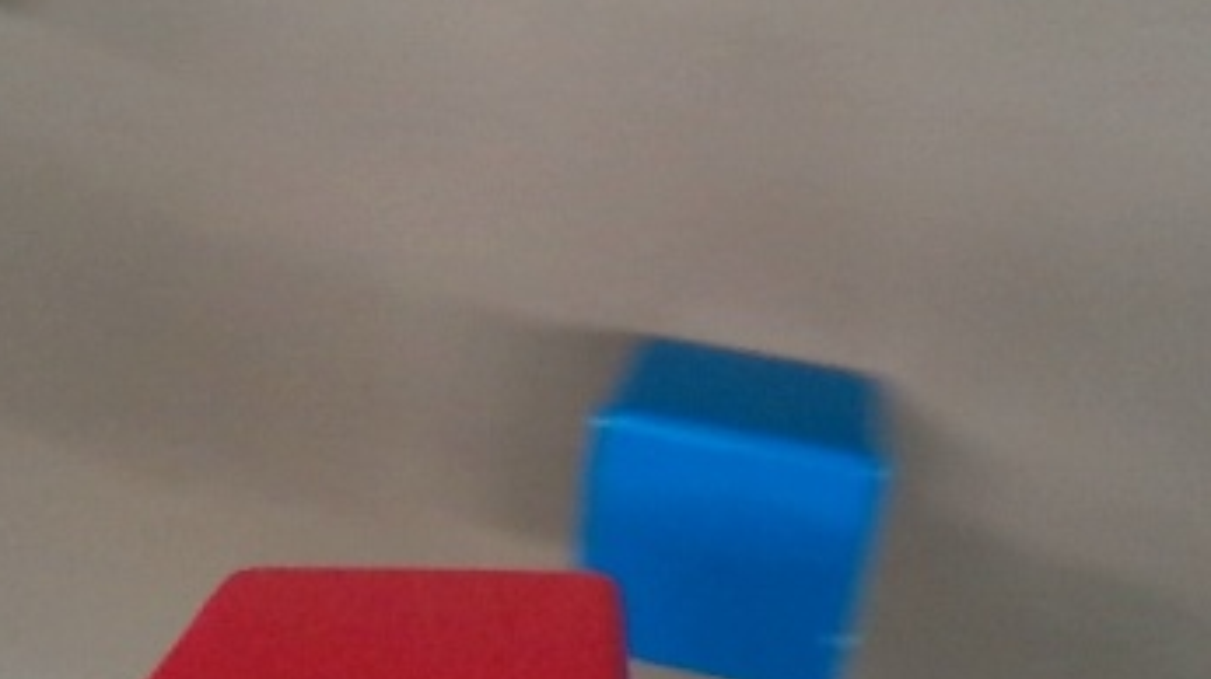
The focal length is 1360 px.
I'm about to grab the blue block @ (740,467). How wide is it? Report lengths in inches.
Answer: 2.0
How far is the blue block @ (740,467) from where the picture was taken? Report lengths in inches.
Answer: 9.4
